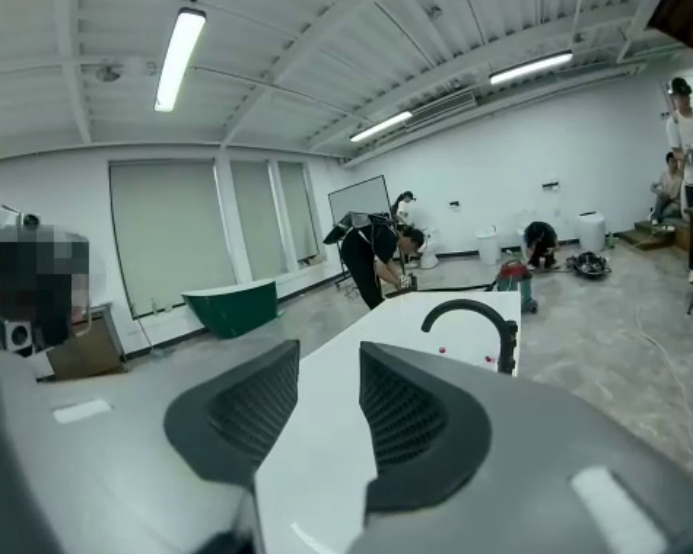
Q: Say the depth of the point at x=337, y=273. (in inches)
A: 192.8 in.
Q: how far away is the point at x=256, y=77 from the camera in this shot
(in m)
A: 1.672 m.
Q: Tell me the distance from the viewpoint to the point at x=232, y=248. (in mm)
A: 3174 mm.
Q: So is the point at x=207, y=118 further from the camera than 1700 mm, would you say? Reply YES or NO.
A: YES.
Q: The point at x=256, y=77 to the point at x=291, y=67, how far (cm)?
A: 51.3 cm.
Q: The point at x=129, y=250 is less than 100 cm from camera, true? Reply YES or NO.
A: NO.
